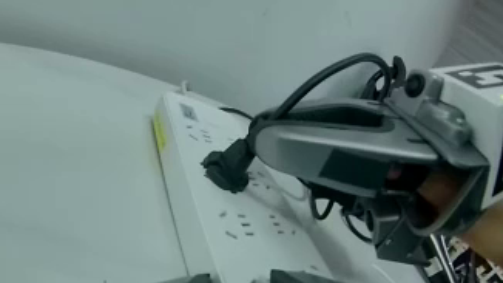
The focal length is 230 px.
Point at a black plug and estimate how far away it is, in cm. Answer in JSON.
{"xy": [229, 166], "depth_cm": 14.7}
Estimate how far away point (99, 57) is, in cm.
26.9
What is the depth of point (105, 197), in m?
0.132
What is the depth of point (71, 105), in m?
0.171
